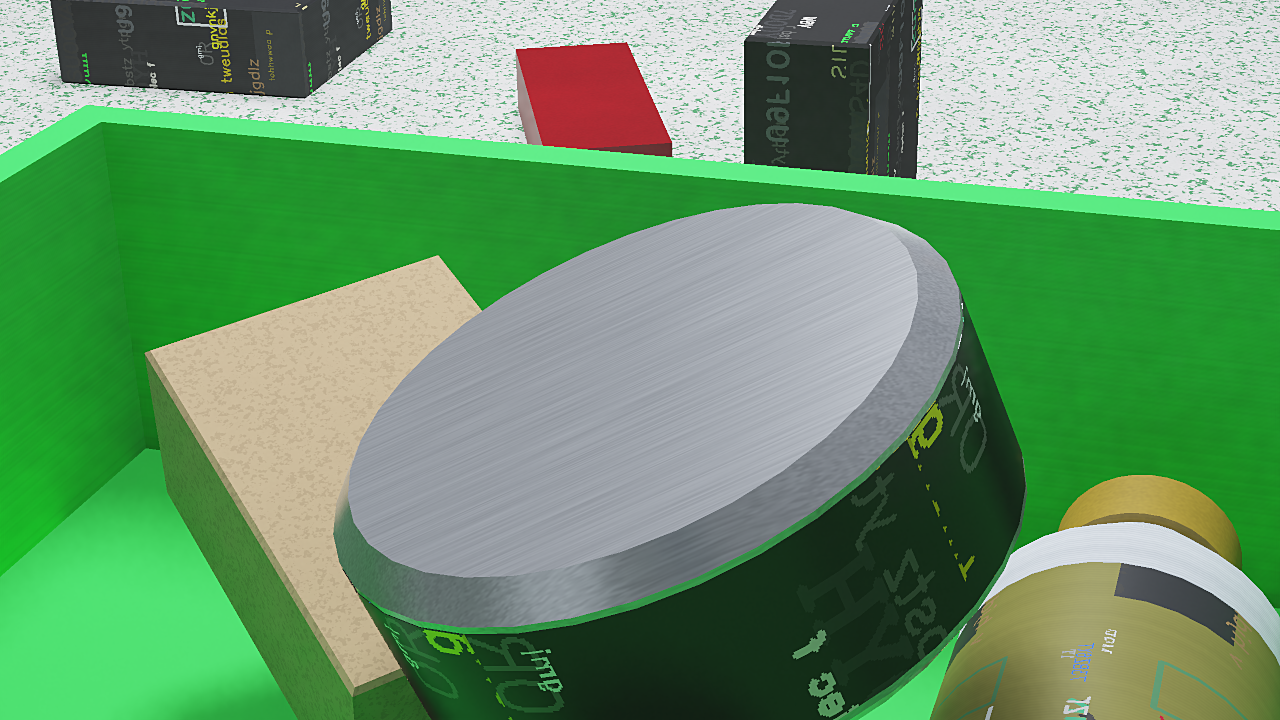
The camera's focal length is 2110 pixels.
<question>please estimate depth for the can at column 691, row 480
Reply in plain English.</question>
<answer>The can at column 691, row 480 has a depth from the camera of 0.239 m.</answer>
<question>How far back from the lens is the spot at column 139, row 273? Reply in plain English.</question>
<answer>The z-distance from the camera to the spot at column 139, row 273 is 0.425 m.</answer>
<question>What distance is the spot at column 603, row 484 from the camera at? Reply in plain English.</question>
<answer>Seen from the camera, the spot at column 603, row 484 lies at a depth of 0.245 m.</answer>
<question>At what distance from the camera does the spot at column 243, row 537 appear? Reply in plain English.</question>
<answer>The image puts the spot at column 243, row 537 at a depth of 0.317 m.</answer>
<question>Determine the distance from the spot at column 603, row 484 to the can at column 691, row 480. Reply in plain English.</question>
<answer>In the real scene, the spot at column 603, row 484 and the can at column 691, row 480 are separated by 0.012 m, point to point.</answer>
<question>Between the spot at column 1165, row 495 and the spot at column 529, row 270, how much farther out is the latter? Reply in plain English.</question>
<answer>The range offset of the spot at column 529, row 270 beyond the spot at column 1165, row 495 is 0.062 m.</answer>
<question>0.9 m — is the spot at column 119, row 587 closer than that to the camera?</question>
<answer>yes</answer>
